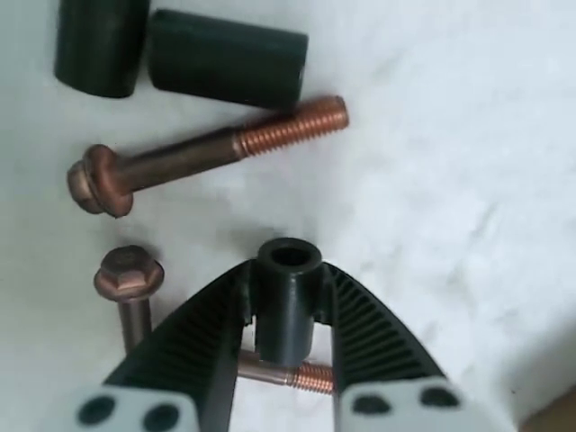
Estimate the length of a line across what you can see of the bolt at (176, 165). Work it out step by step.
Physical span ~ 7.8 cm
Opposite edges: (69, 189), (340, 130)
Span in the image = sqrt((340 - 69)**2 + (189 - 130)**2) = 277 px
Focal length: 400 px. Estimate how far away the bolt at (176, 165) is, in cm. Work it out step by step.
Distance = focal length * physical span / span in the image = 400 * 7.8 / 277 = 11.3 cm
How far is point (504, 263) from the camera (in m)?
0.130
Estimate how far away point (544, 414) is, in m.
0.158
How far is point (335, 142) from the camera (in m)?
0.113
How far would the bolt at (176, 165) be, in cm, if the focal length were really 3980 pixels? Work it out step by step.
Distance = focal length * physical span / span in the image = 3980 * 7.8 / 277 = 112.1 cm
